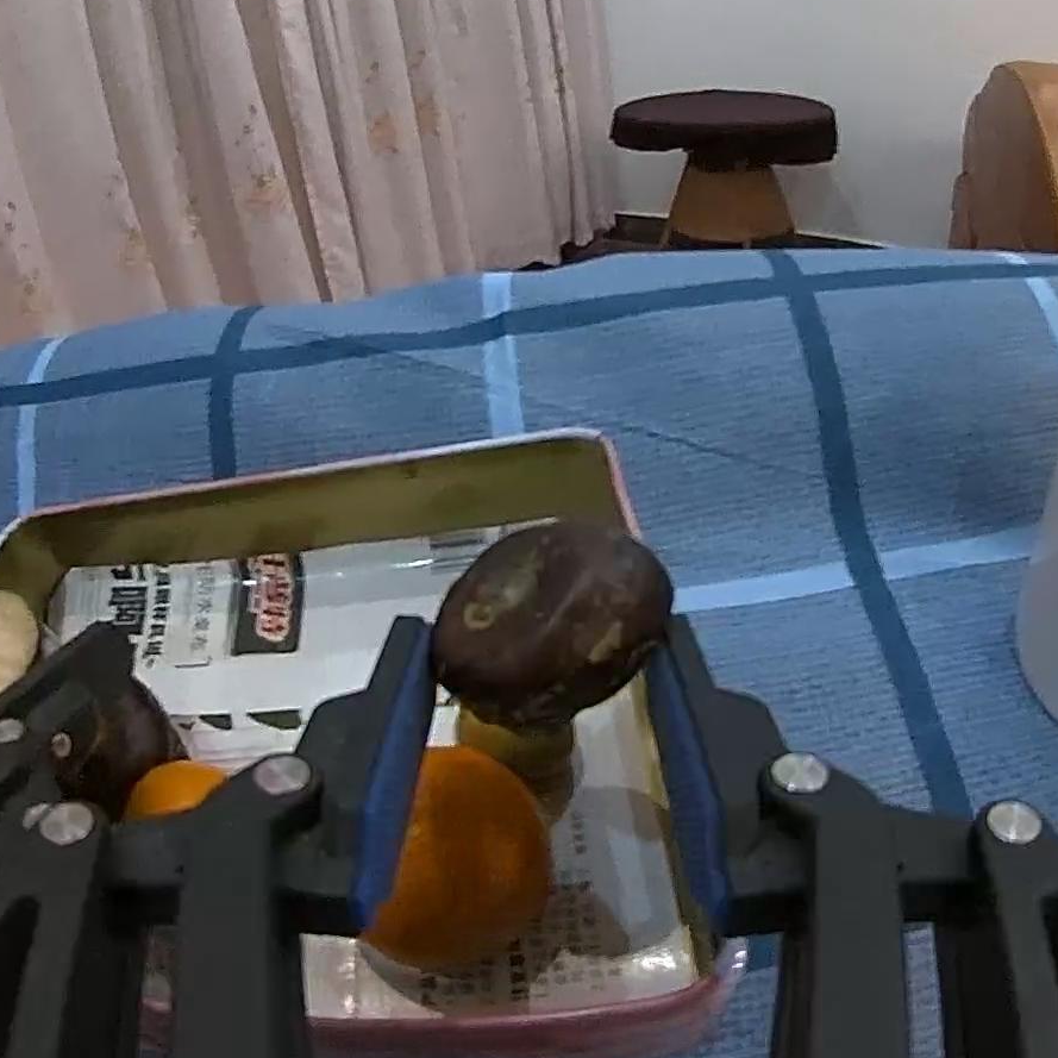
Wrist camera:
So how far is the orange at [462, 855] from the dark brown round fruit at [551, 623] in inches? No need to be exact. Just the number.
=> 2
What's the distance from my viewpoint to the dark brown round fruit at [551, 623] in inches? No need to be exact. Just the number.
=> 4
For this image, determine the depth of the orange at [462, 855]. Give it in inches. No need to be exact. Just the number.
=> 5
